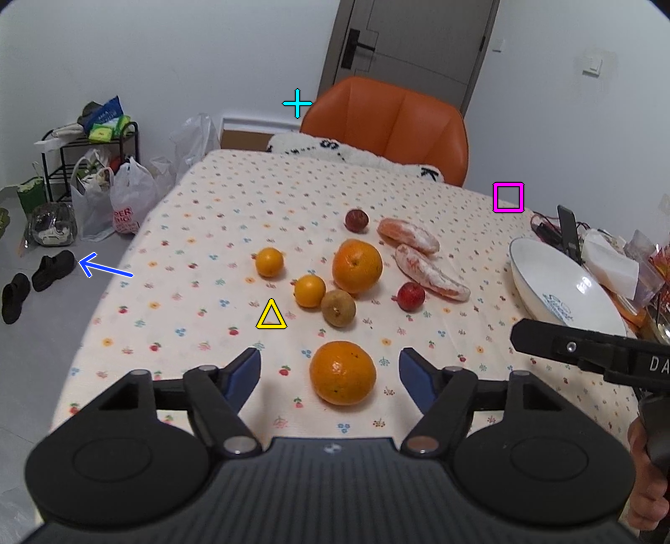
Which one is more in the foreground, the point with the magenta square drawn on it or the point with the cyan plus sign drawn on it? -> The point with the magenta square drawn on it
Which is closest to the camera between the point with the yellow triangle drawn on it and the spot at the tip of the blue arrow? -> The point with the yellow triangle drawn on it
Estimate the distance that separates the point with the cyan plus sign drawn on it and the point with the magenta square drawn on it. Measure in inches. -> About 47.1 inches
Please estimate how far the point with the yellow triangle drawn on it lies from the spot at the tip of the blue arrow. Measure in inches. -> About 58.3 inches
